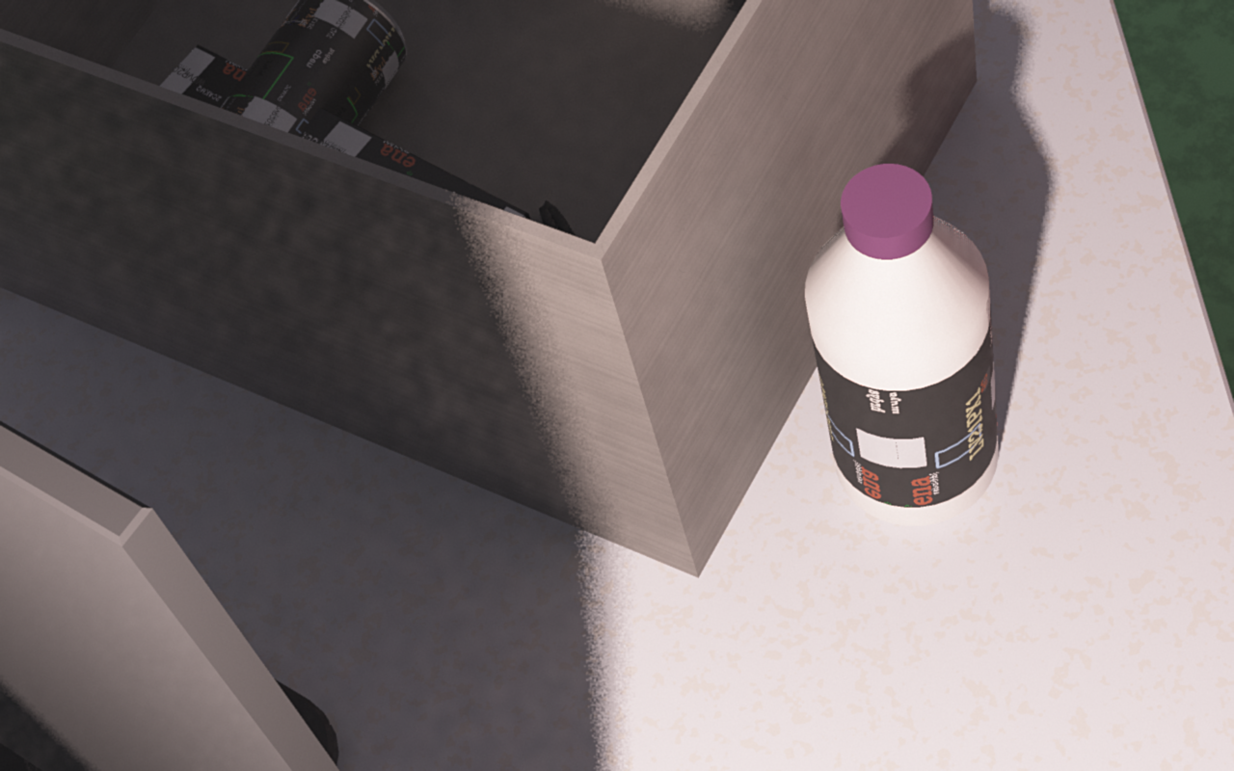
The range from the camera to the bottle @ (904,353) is 0.79 meters.
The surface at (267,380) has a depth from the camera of 0.96 meters.
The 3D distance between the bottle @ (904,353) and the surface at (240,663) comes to 0.41 meters.
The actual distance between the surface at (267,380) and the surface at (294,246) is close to 0.14 meters.
